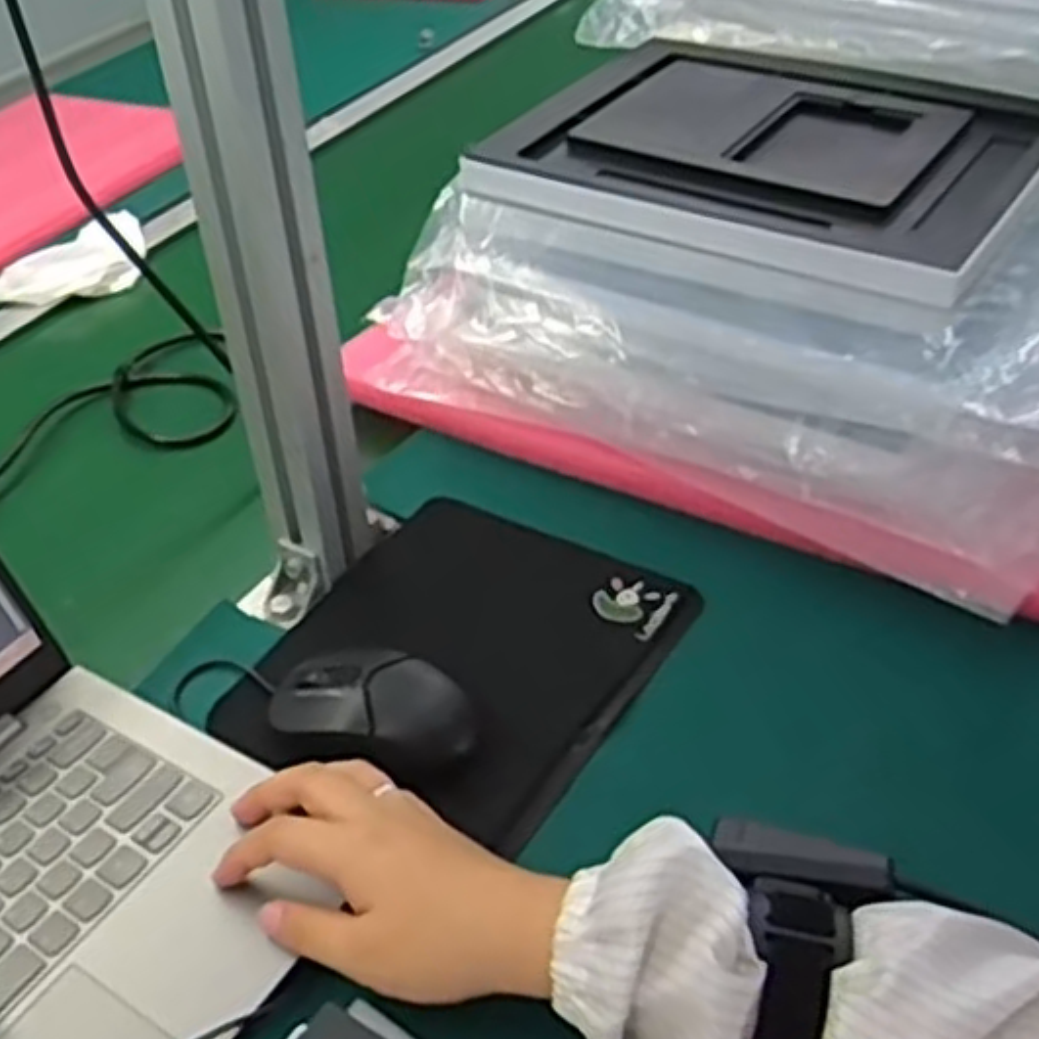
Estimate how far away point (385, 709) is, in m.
0.548
